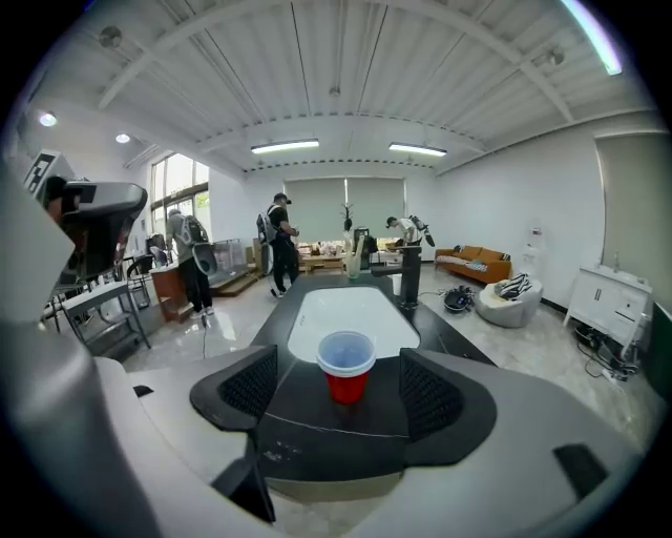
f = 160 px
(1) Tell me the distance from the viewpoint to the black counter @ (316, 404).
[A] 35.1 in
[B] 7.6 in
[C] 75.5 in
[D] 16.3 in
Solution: B
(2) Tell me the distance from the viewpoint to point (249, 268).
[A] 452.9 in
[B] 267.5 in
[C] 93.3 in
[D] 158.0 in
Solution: D
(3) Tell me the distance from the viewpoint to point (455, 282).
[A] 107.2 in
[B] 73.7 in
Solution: A
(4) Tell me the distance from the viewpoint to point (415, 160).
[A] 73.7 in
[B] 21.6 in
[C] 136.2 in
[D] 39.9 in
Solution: C
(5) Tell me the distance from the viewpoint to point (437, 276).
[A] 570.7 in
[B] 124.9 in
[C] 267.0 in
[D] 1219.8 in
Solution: B
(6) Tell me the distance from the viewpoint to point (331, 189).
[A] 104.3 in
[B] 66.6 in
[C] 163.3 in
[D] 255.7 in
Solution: C
